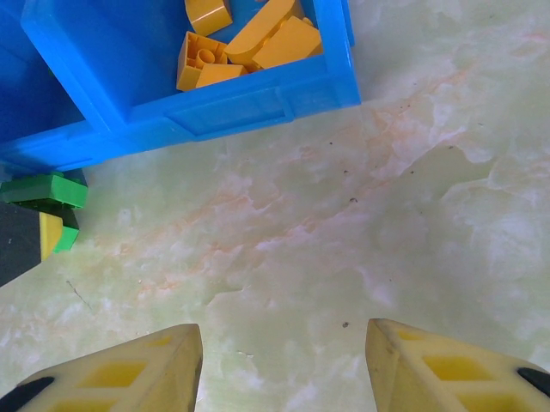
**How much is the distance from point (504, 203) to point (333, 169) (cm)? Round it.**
9

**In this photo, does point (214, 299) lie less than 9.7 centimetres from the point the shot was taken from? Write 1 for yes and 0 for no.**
0

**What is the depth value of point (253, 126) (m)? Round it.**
0.21

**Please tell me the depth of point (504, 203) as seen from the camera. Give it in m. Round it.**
0.17

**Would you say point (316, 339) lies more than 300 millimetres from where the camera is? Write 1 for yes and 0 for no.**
0

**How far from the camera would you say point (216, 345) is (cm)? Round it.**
21

